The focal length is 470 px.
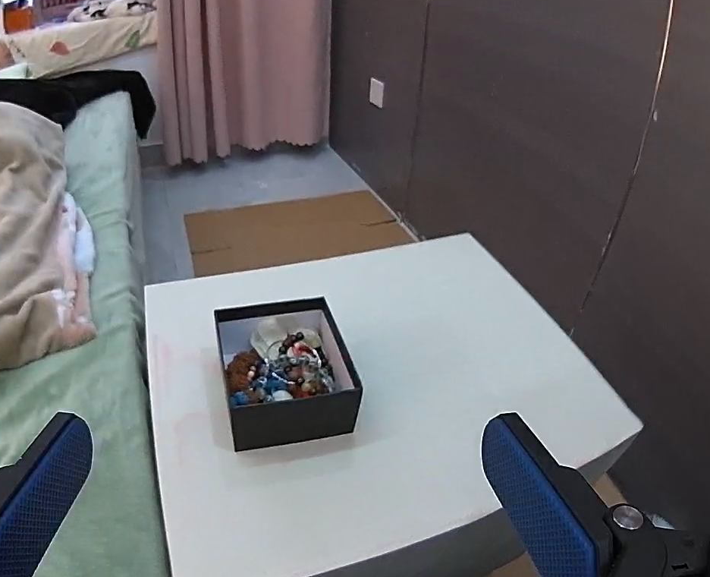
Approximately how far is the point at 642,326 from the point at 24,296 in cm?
97.3

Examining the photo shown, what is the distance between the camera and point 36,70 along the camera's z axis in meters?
1.33

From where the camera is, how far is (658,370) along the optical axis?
0.73 m

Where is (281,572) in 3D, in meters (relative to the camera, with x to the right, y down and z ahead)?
(-0.046, 0.203, 0.286)

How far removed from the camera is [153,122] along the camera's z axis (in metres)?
1.63

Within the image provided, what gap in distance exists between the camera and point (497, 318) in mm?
532

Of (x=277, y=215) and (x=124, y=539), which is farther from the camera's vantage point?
(x=277, y=215)

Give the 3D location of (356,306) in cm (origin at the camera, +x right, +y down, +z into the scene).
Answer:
(0.1, 2.0, 53.4)

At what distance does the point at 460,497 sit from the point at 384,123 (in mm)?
1419

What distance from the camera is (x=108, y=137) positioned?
927 mm

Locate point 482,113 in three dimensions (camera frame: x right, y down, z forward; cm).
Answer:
(33.1, -43.3, 108.9)

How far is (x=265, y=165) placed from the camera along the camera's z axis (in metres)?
1.89

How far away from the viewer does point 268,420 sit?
0.35m

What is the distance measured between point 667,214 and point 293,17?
58.63 inches

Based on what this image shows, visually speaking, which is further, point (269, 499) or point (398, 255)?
point (398, 255)

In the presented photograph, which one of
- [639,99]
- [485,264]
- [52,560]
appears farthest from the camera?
[639,99]

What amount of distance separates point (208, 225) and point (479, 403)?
4.135ft

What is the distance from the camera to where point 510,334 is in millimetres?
512

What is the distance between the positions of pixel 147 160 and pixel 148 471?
169.8cm

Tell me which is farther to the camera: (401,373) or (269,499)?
(401,373)

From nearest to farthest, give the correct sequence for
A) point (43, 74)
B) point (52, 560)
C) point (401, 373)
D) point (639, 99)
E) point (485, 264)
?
point (52, 560)
point (401, 373)
point (485, 264)
point (639, 99)
point (43, 74)

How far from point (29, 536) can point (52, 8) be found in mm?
2641

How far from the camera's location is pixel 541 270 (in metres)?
1.01
